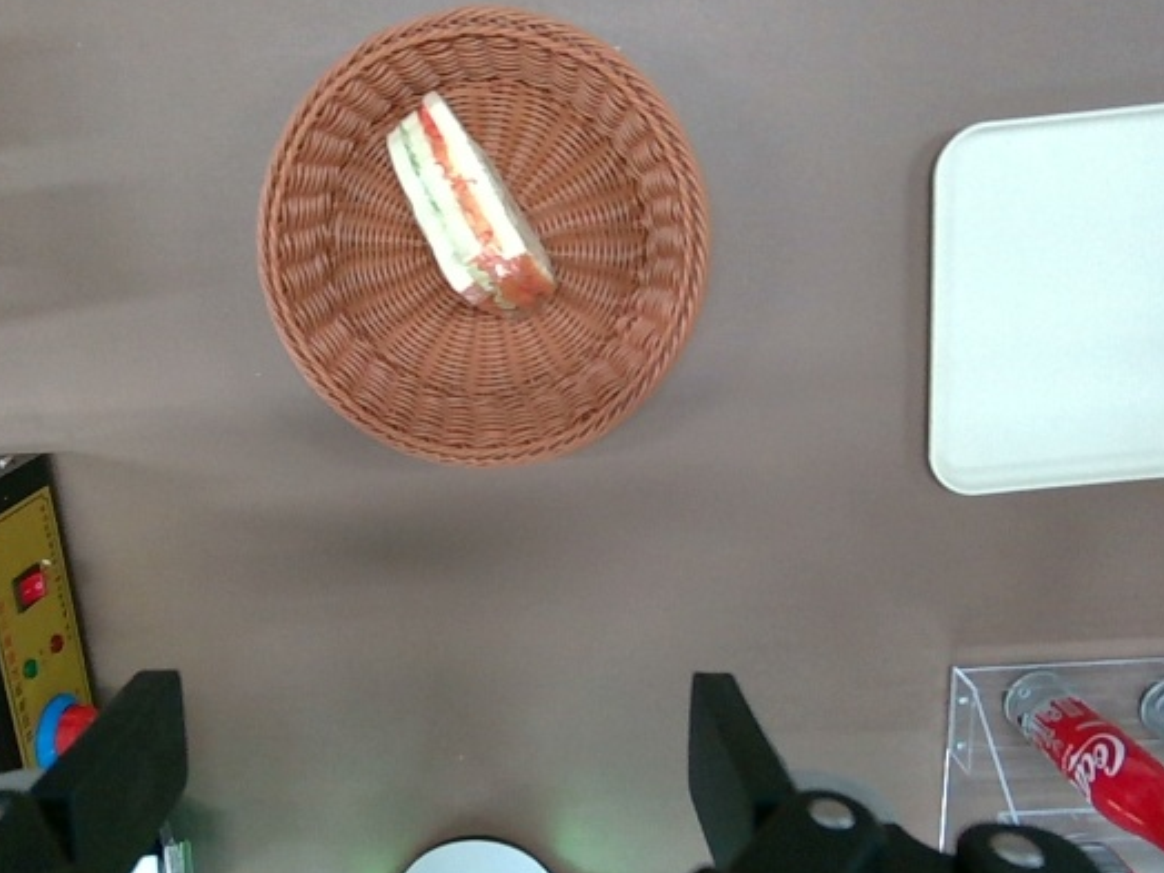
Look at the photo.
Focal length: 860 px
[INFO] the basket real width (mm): 291
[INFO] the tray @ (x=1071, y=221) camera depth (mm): 596
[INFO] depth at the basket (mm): 624
